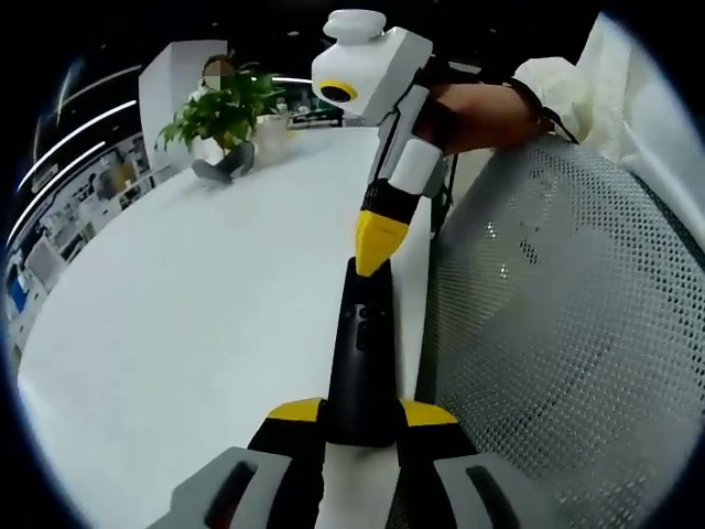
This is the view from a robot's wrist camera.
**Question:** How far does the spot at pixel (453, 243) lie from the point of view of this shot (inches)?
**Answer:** ~8.0 in

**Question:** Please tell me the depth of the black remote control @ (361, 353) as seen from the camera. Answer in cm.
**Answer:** ~12.1 cm

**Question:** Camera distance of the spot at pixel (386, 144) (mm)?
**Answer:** ~150 mm

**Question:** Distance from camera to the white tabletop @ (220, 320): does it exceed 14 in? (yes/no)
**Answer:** no

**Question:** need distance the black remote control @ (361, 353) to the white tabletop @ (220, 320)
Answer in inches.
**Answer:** ~5.2 in

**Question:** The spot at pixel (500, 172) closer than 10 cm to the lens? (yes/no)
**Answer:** no

